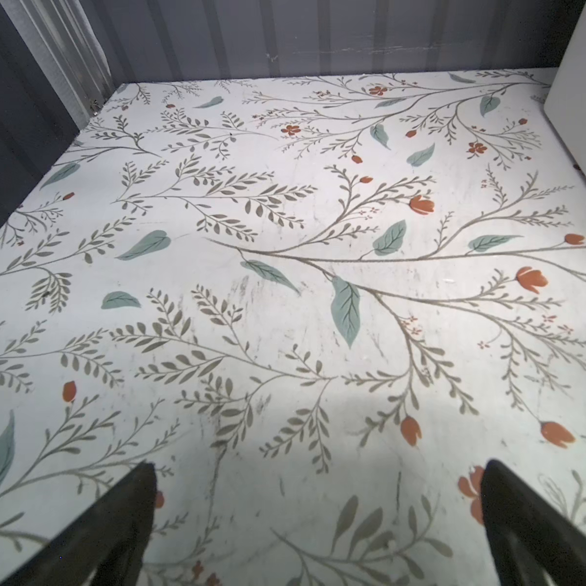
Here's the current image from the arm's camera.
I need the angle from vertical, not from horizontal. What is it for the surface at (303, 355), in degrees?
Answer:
90°
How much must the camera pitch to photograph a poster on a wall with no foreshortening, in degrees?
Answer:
53°
